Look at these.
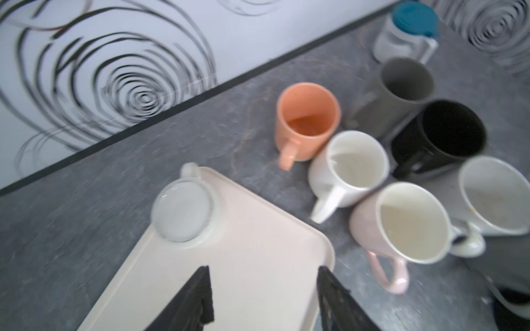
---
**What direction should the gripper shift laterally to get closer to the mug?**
right

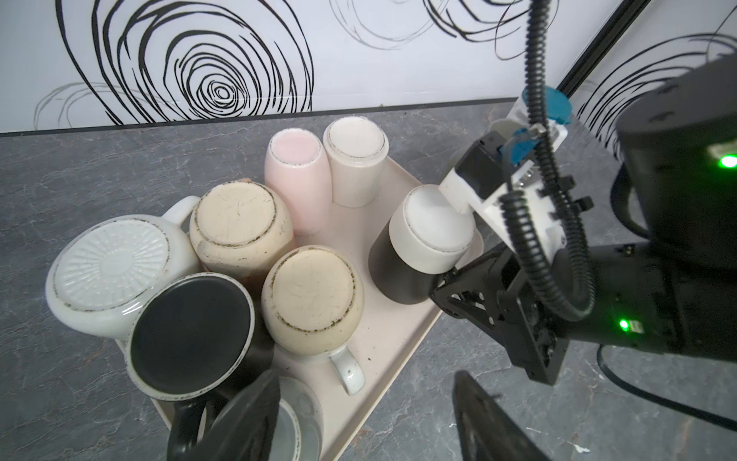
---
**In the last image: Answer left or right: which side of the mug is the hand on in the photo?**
right

